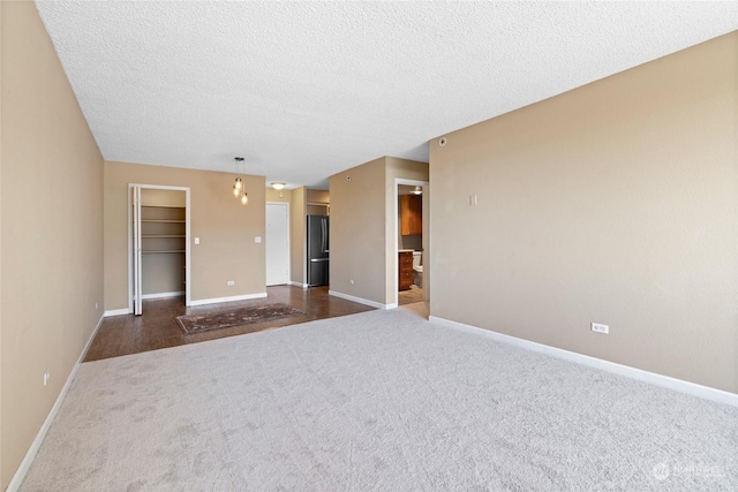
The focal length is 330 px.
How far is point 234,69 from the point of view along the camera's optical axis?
8.82 feet

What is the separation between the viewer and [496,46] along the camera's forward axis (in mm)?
2416

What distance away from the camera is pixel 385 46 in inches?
94.0

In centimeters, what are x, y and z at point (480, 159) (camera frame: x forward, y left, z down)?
(408, -138, -107)

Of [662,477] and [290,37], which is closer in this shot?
[662,477]

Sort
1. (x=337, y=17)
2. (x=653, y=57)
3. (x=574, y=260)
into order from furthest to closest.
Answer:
1. (x=574, y=260)
2. (x=653, y=57)
3. (x=337, y=17)

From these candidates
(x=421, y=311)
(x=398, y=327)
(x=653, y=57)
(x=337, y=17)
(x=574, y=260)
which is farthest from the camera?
(x=421, y=311)

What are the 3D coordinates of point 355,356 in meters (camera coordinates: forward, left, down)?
(3.38, 0.14, 1.14)

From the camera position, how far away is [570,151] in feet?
10.6

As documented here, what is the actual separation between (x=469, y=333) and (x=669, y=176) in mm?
2530

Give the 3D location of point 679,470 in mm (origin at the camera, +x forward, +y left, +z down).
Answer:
(1704, -1612, 1166)

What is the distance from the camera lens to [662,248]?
8.77 feet

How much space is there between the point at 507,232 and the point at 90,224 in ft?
16.2

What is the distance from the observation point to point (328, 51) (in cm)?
244

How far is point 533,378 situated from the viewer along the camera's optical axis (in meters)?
2.84

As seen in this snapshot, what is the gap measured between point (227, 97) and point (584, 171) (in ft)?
11.5

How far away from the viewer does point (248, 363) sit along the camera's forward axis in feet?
10.6

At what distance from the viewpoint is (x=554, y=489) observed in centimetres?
158

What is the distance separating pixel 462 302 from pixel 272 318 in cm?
284

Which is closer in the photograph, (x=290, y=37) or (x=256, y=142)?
(x=290, y=37)

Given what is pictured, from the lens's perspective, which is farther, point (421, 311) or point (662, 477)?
point (421, 311)

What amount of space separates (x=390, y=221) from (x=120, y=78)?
3.82 meters

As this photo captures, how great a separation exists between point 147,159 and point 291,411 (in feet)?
17.0
